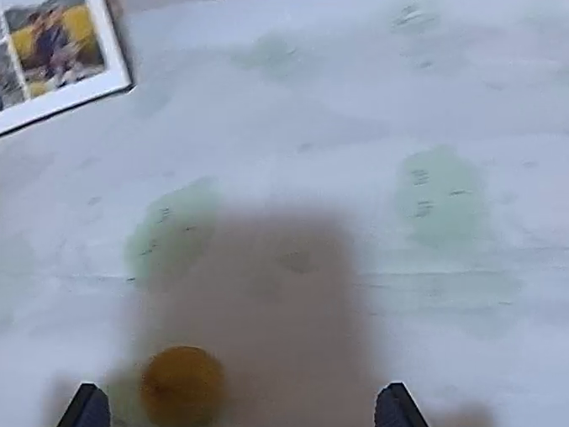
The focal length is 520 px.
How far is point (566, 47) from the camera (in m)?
0.289
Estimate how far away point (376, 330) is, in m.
0.177
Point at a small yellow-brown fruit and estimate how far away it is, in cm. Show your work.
Pixel: (180, 382)
Edges: (139, 387), (223, 387)
Span in pixels = 223 - 139 = 84 px
Real span ~ 2.7 cm
Distance = focal length * real span / span in pixels = 520 * 2.7 / 84 = 16.7 cm
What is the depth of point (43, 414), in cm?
18.2
